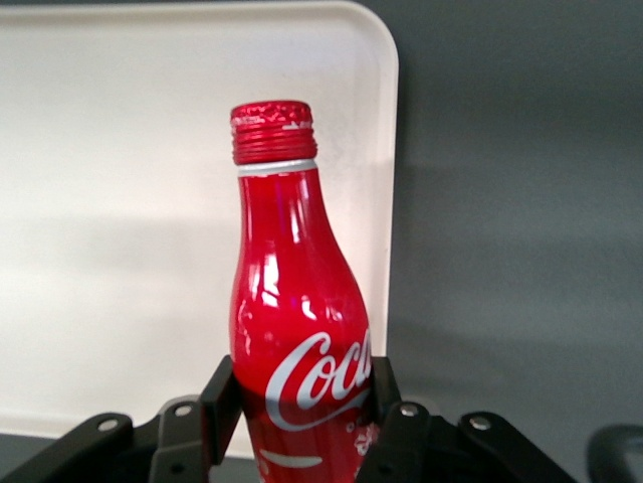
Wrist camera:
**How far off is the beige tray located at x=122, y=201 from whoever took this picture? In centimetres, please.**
The depth is 25 cm.

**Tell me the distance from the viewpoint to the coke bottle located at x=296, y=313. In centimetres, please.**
11 cm from the camera.

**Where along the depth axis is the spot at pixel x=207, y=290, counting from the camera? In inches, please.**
Approximately 10 in.

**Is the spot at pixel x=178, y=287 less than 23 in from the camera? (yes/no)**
Yes

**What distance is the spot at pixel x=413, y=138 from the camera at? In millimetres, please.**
It's roughly 230 mm from the lens.

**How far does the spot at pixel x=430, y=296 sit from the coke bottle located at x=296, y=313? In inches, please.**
I get 6 in.

